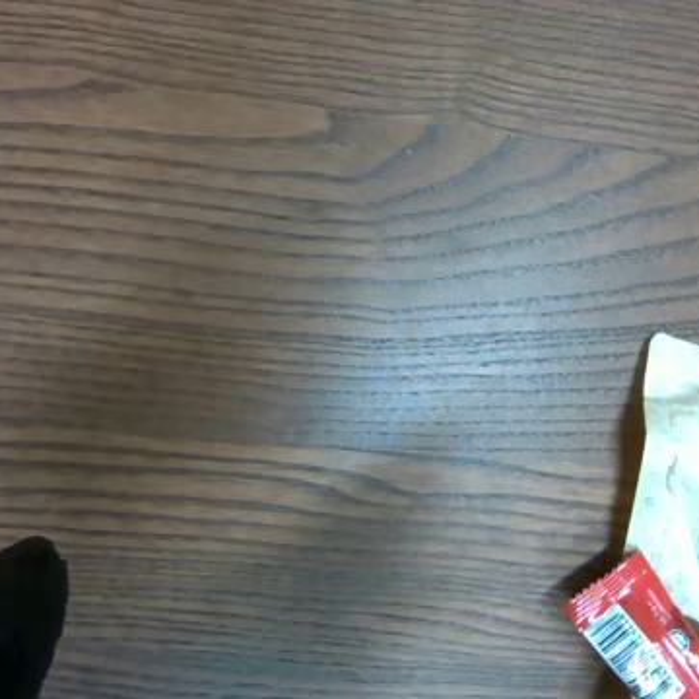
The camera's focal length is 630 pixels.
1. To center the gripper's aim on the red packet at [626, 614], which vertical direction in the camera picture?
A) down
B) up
A)
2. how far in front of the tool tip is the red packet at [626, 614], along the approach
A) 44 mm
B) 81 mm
B)
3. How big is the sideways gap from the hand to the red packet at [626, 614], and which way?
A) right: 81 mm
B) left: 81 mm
A)
